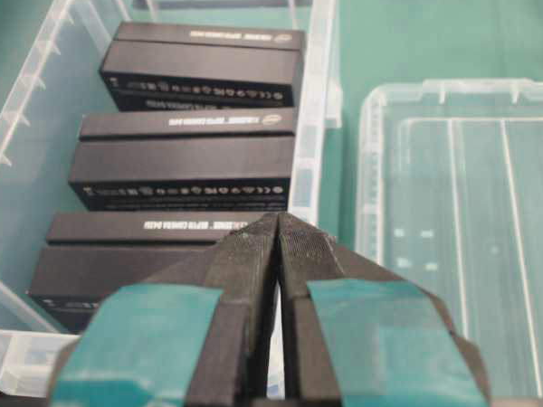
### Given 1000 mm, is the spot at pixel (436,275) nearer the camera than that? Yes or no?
yes

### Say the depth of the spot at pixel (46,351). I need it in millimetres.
278

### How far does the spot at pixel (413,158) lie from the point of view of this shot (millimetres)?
494

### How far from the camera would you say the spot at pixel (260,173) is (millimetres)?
356

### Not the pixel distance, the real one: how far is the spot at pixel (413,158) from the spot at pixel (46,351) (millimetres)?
334

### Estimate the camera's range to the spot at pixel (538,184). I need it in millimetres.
467

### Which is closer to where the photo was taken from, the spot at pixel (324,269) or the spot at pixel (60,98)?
spot at pixel (324,269)

